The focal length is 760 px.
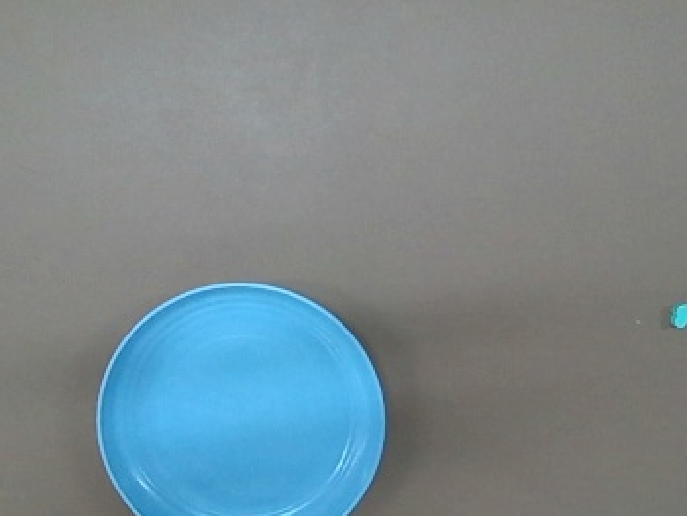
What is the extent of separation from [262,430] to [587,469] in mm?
240

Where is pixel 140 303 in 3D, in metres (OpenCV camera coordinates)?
(-0.143, 0.032, 0.523)

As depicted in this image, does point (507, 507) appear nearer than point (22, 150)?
No

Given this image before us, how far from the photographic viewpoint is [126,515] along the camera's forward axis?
1.753ft

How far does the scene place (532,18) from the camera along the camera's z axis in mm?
529

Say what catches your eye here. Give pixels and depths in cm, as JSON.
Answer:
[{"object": "blue plate", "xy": [242, 420], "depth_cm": 52.9}]

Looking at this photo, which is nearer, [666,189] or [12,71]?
[12,71]

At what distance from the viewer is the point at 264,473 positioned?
1.749ft

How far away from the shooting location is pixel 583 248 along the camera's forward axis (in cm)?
54.5

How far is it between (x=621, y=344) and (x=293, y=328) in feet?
0.767

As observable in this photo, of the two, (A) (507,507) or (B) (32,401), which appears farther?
(A) (507,507)

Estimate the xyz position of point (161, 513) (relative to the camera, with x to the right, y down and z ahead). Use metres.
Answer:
(-0.130, 0.182, 0.522)

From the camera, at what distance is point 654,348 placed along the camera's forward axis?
55.5cm

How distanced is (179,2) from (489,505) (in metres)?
0.414

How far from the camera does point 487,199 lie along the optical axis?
0.536 m

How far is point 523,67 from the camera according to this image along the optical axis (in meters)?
0.531

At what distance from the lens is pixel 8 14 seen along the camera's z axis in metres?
0.501

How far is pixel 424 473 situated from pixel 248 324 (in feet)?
0.556
